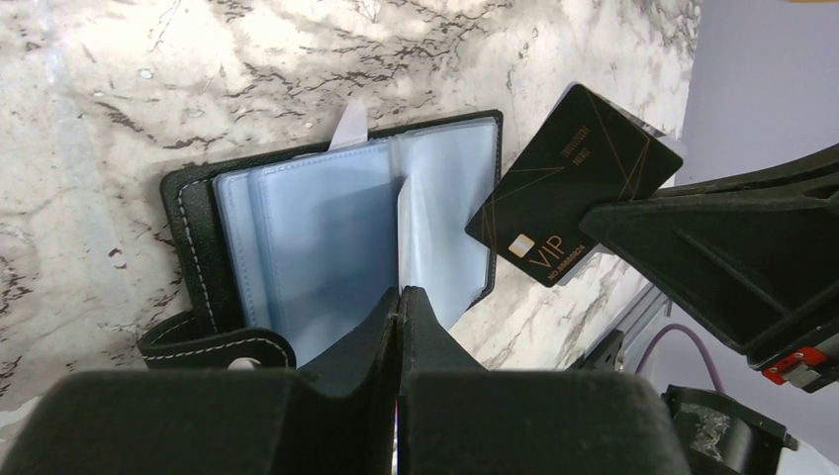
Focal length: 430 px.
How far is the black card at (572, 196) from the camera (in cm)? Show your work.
Actual size ≈ 8.4 cm
Edges: (519, 268), (630, 119)
Apparent size = √((630 - 519)² + (268 - 119)²) = 186 px
Distance = focal length × actual size / apparent size = 430 × 8.4 / 186 = 19.4 cm
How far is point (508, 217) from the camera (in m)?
0.21
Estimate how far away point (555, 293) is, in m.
0.33
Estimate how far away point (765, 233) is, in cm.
15.4
